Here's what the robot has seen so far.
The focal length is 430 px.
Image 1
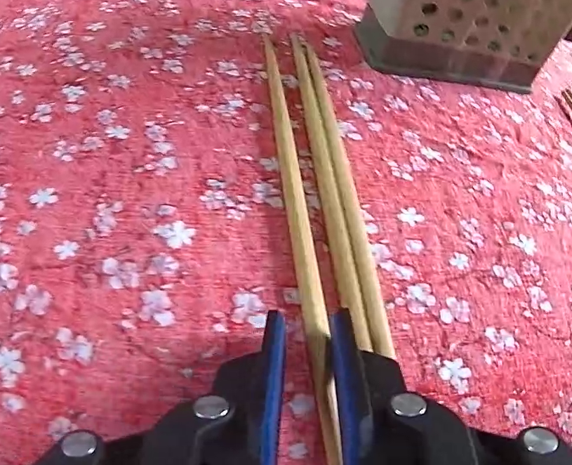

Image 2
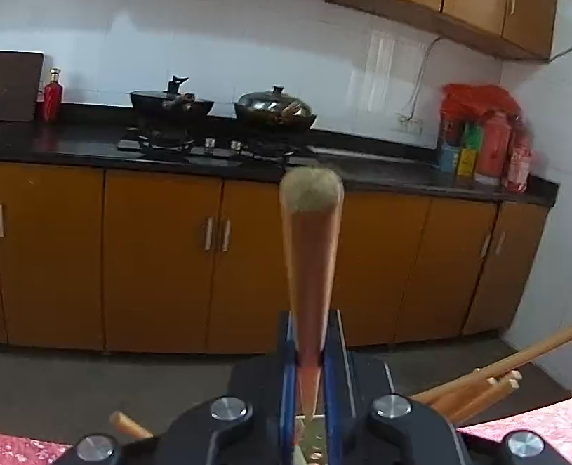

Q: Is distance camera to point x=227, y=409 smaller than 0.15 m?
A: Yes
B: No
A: A
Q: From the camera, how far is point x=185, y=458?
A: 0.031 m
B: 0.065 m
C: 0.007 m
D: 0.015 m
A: B
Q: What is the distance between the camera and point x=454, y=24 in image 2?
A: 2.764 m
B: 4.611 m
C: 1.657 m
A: C
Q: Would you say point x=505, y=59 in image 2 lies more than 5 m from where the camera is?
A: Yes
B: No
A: B
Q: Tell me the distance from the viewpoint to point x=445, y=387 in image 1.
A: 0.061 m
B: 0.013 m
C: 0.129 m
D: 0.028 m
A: C
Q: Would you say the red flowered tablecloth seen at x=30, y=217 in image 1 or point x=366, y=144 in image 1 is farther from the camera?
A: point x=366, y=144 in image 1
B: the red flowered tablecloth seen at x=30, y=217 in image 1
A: A
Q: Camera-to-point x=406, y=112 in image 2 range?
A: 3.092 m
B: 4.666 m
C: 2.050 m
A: C
